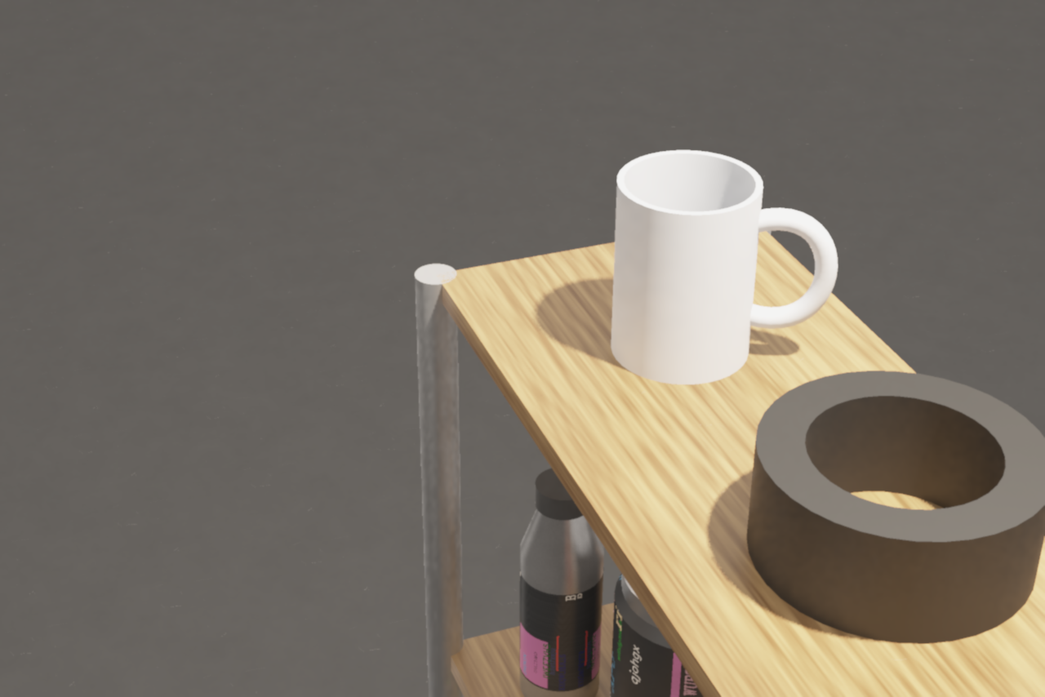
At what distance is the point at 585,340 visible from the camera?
820 mm

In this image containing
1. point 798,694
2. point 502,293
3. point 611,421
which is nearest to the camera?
point 798,694

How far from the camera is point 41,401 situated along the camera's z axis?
2.143m

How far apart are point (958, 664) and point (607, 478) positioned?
16.9 centimetres

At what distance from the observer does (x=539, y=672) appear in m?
0.948

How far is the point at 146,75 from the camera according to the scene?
9.930 feet

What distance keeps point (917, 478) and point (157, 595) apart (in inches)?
49.70

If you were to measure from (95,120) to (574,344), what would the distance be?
7.243ft

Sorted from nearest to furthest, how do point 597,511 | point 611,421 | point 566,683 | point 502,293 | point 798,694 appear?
1. point 798,694
2. point 597,511
3. point 611,421
4. point 502,293
5. point 566,683

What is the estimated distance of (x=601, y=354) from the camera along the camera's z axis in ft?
2.656

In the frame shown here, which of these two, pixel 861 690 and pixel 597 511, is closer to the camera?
pixel 861 690

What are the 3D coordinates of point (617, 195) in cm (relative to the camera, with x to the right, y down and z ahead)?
(4.3, -6.9, 77.0)

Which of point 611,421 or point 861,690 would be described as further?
point 611,421

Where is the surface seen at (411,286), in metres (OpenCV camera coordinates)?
(-0.154, -0.086, 2.392)

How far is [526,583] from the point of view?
92.3 cm

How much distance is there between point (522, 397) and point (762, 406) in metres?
0.108

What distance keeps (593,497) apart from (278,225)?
6.197 feet

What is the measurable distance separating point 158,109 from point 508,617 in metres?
1.431

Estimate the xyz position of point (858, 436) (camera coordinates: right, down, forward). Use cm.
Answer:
(13.8, 3.6, 70.2)

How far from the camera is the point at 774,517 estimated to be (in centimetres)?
64.8

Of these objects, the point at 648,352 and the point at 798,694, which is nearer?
the point at 798,694

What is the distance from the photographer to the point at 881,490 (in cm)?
71.8

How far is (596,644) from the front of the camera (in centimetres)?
94.7
